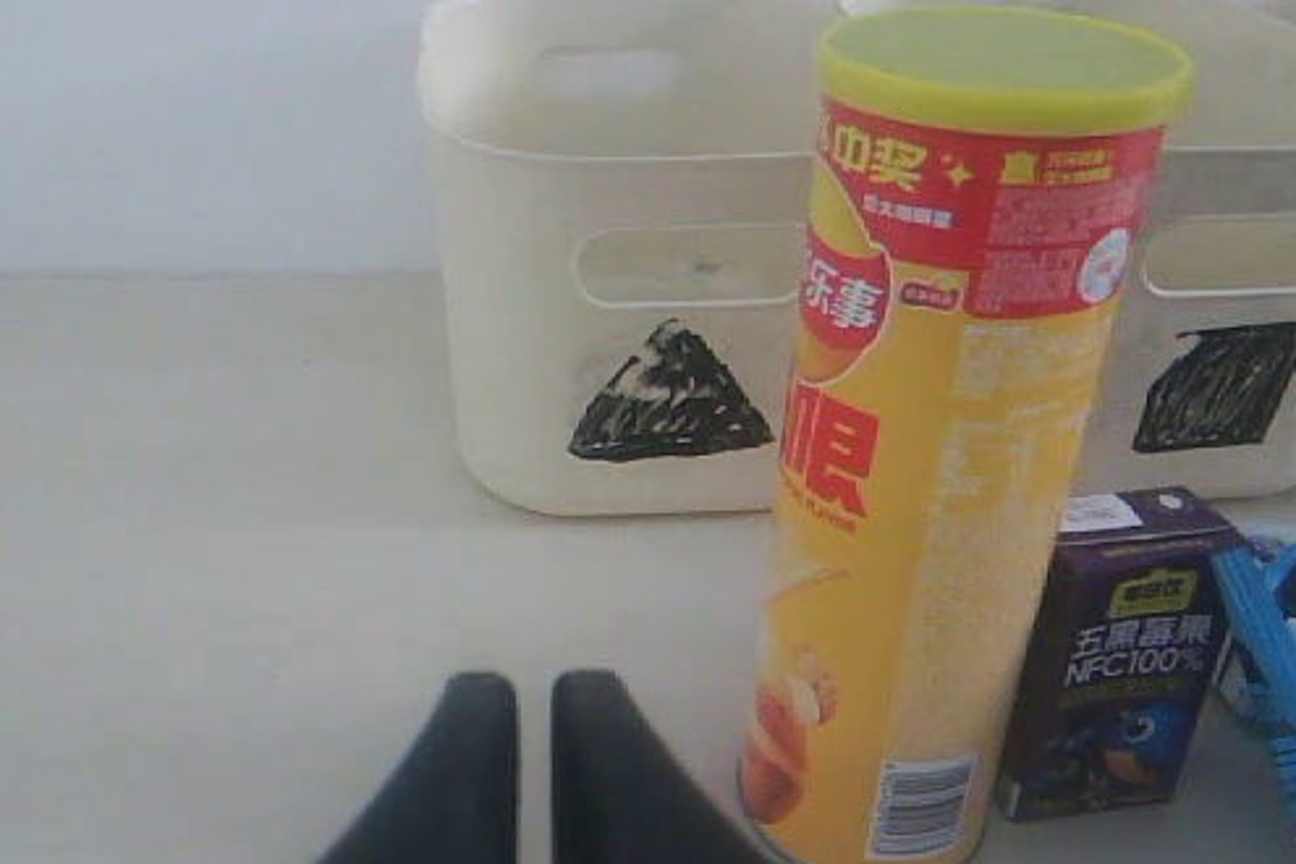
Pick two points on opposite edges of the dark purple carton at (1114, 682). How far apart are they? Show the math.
True size ≈ 9.4 cm
Opposite edges: (1079, 809), (1170, 487)
Size in the image = √((1170 - 1079)² + (809 - 487)²) = 335 px
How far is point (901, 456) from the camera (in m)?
0.265
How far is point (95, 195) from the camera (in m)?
0.660
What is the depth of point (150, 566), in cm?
46.1
